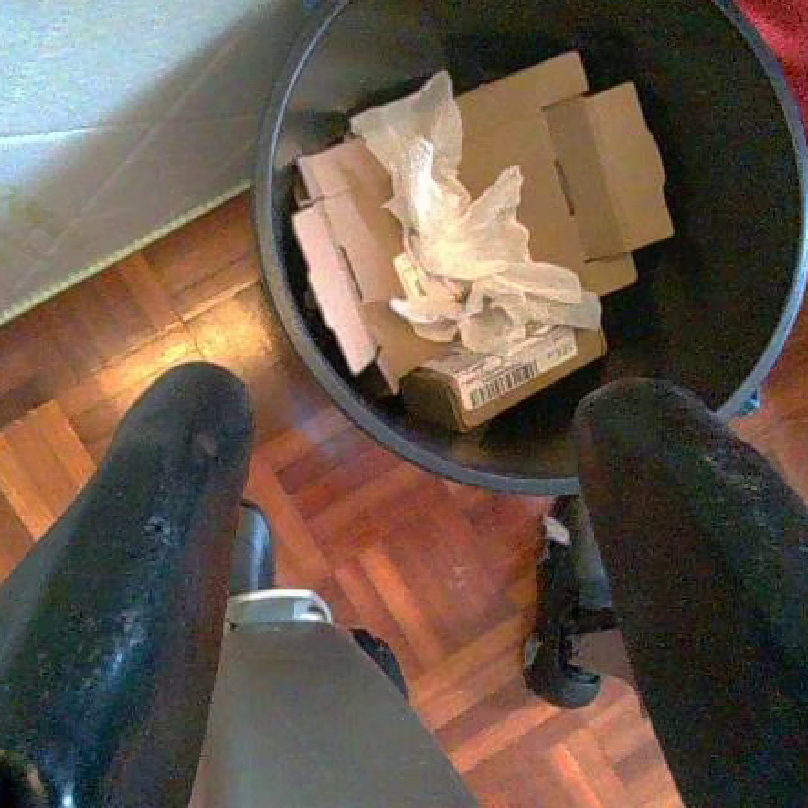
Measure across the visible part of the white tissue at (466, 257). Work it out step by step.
Actual size ≈ 16.6 cm
Edges: (377, 108), (517, 341)
Size in pixels = √((517 − 377)² + (341 − 108)²) = 272 px
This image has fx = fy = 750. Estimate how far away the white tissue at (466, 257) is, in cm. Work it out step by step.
Distance = focal length × actual size ÷ size in pixels = 750 × 16.6 ÷ 272 = 45.8 cm
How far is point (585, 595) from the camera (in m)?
0.599
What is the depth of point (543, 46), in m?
0.448
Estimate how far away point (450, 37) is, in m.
0.428
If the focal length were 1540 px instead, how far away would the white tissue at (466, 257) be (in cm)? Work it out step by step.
Distance = focal length × actual size ÷ size in pixels = 1540 × 16.6 ÷ 272 = 94.0 cm
